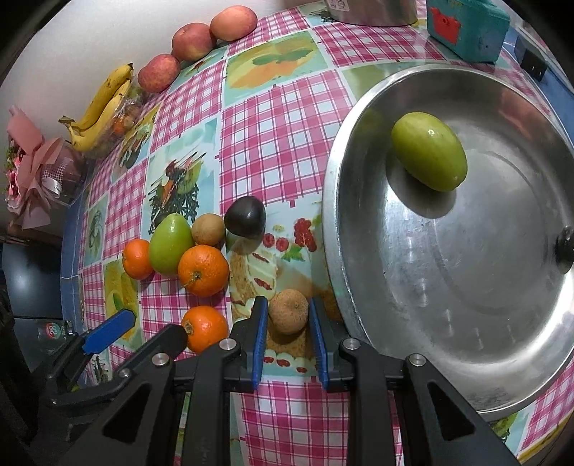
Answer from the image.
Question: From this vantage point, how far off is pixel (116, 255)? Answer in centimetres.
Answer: 23.5 centimetres

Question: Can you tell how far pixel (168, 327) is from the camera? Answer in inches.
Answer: 4.3 inches

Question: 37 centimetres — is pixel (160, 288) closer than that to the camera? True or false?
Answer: true

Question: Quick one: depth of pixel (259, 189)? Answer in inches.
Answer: 6.4 inches

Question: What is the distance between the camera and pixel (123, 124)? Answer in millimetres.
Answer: 277 millimetres

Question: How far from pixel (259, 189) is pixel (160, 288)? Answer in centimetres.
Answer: 13.7 centimetres

